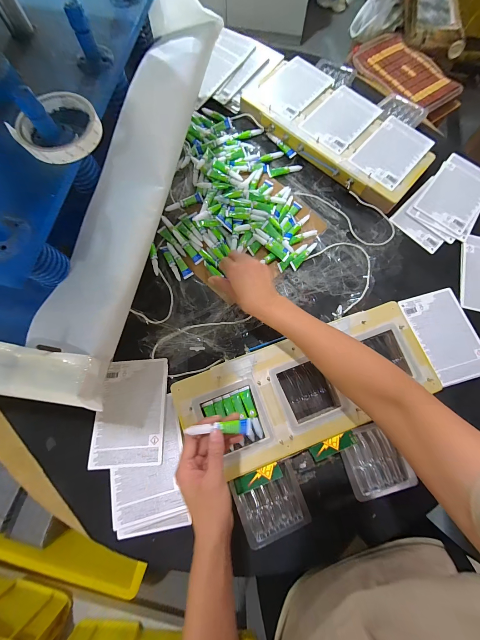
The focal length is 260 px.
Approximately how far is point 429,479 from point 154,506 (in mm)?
357

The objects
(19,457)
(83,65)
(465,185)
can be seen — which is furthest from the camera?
(465,185)

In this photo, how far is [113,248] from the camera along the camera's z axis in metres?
0.34

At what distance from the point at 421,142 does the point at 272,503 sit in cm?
76.8

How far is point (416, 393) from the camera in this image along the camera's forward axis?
0.29 metres

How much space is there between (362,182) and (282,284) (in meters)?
0.28

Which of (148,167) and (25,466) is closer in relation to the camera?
(148,167)

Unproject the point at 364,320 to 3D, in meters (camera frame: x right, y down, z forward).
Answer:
(0.221, 0.000, 0.457)

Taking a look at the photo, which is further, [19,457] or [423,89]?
[423,89]

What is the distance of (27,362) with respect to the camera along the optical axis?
30.4 centimetres

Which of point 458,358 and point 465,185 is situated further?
point 465,185

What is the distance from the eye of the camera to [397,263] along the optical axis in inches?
20.84

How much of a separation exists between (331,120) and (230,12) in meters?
1.91

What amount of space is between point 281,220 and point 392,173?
254 millimetres

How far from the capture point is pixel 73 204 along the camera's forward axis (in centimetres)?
36.2

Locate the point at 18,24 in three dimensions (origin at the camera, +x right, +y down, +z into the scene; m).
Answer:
(-0.292, -0.390, 0.340)

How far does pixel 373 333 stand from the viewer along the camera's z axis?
45.5cm

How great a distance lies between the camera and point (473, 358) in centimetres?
46.8

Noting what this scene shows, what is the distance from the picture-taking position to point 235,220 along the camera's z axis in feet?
1.71

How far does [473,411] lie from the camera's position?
0.44 metres

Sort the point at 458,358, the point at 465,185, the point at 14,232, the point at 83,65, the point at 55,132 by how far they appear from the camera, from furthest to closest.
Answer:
the point at 465,185, the point at 458,358, the point at 83,65, the point at 55,132, the point at 14,232

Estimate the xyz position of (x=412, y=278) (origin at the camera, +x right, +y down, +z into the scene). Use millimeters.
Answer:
(351, -84, 522)

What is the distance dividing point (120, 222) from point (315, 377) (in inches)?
15.13
